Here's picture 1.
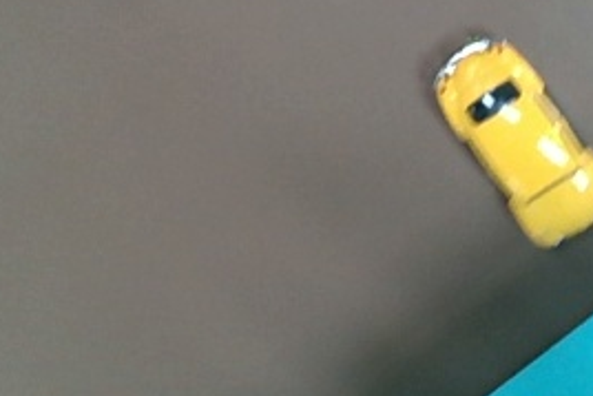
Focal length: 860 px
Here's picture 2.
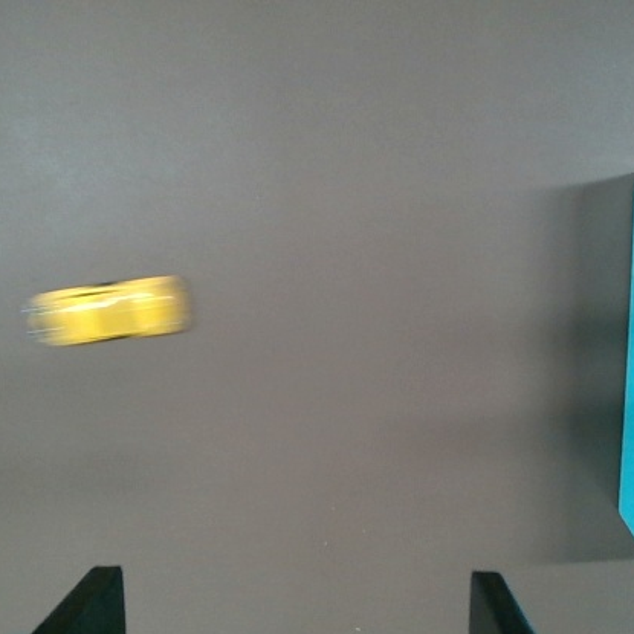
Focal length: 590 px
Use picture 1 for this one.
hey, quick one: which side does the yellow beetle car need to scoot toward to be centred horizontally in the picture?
left
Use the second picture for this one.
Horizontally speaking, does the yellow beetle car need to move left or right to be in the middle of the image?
right
